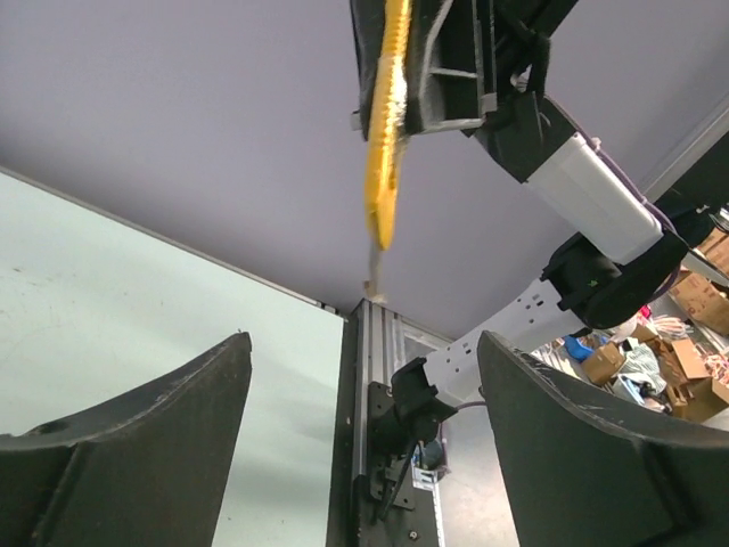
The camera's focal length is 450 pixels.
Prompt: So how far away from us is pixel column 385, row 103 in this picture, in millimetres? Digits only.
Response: 154

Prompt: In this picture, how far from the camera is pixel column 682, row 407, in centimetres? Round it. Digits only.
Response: 270

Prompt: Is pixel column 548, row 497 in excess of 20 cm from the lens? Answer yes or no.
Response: No

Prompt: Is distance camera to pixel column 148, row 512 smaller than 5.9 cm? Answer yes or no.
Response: No

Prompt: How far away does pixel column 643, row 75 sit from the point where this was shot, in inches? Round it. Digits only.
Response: 25

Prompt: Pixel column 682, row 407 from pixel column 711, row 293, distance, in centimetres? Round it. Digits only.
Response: 94

